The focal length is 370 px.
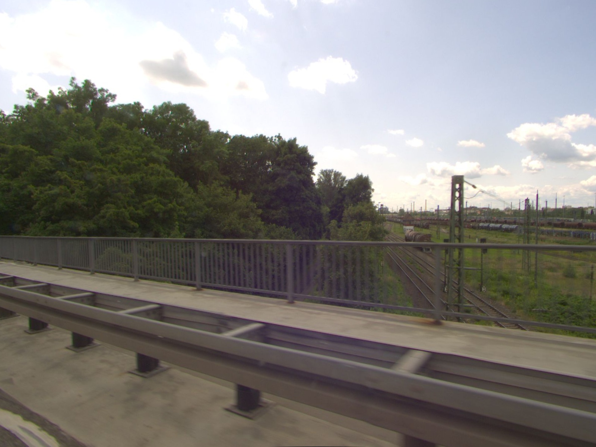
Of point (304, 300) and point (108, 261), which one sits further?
point (304, 300)

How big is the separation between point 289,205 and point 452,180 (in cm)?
4099

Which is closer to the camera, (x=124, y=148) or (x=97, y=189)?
(x=97, y=189)

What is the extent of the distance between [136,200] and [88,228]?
14.1 ft

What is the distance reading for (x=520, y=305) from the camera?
35574 millimetres

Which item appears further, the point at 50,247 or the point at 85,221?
the point at 85,221

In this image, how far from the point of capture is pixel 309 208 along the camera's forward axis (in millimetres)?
52373

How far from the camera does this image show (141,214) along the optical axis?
22.2 m

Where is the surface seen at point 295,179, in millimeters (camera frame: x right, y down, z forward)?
(-239, -5919, 51828)

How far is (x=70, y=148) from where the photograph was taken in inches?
998

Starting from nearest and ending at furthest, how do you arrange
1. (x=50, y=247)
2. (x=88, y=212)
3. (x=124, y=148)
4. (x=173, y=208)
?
1. (x=50, y=247)
2. (x=88, y=212)
3. (x=173, y=208)
4. (x=124, y=148)

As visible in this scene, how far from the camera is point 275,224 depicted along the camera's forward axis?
52.5m

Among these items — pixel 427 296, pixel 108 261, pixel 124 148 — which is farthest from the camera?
pixel 427 296

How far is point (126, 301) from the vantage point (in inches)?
261

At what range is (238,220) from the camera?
32.4 metres

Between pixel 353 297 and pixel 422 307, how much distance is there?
65.0ft

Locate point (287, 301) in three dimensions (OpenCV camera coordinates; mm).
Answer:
(-1246, 8851, 42848)

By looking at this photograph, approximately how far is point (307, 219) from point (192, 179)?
17016 mm

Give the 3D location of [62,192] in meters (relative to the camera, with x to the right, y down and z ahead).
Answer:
(-12.11, -1.56, 19.58)

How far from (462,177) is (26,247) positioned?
54.6 feet

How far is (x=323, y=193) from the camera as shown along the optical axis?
56.7 m

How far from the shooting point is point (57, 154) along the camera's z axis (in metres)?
25.3

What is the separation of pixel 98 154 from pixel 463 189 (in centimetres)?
2517
